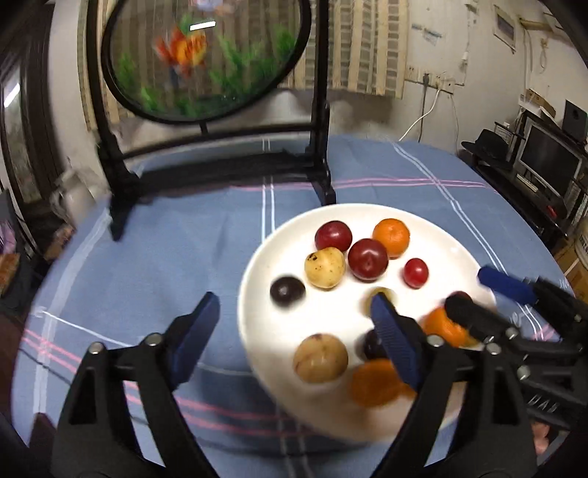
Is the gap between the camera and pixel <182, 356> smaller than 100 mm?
yes
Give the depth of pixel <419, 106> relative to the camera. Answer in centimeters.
84.7 cm
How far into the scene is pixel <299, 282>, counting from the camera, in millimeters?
193 mm
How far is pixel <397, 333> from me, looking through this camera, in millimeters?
80 mm
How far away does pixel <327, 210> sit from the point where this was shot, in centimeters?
26.3 cm
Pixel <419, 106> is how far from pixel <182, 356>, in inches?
47.9 in
